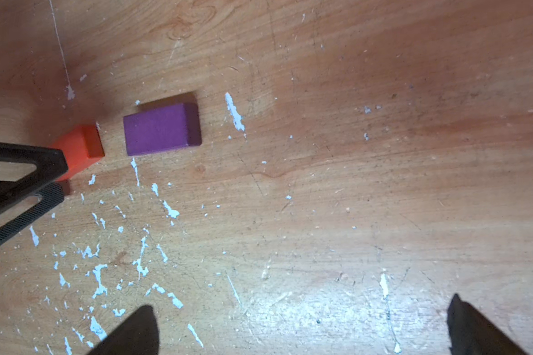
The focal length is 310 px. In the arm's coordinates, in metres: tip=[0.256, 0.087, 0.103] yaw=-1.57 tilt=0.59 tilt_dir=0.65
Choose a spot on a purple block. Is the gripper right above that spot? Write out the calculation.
Purple block: at (160, 129)
Spot straight below the gripper: (363, 238)
Error right in the picture ≈ -0.142 m
Error up in the picture ≈ 0.061 m
Picture right, in the arm's axes = (cos(yaw), sin(yaw)) = (cos(-1.57), sin(-1.57)) = (0.001, -1.000)
Picture up, in the arm's axes = (-sin(yaw), cos(yaw)) = (1.000, 0.001)
Move = error right × picture right + error up × picture up = -0.142 × (0.001, -1.000) + 0.061 × (1.000, 0.001) = (0.061, 0.142) m
Target = tip + move = (0.256, 0.087) + (0.061, 0.142) = (0.317, 0.229) m
Distance to move = √(0.061² + 0.142²) = 0.155 m
Lined up (within 0.02 m)? 0.155 ≥ 0.02, so no
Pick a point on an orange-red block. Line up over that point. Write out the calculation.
Orange-red block: at (81, 148)
Spot straight below the gripper: (363, 238)
Error right in the picture ≈ -0.225 m
Error up in the picture ≈ 0.047 m
Picture right, in the arm's axes = (cos(yaw), sin(yaw)) = (cos(-1.57), sin(-1.57)) = (0.001, -1.000)
Picture up, in the arm's axes = (-sin(yaw), cos(yaw)) = (1.000, 0.001)
Move = error right × picture right + error up × picture up = -0.225 × (0.001, -1.000) + 0.047 × (1.000, 0.001) = (0.047, 0.225) m
Target = tip + move = (0.256, 0.087) + (0.047, 0.225) = (0.303, 0.312) m
Distance to move = √(0.047² + 0.225²) = 0.230 m
Already lined up (within 0.02 m)? 0.230 ≥ 0.02, so no
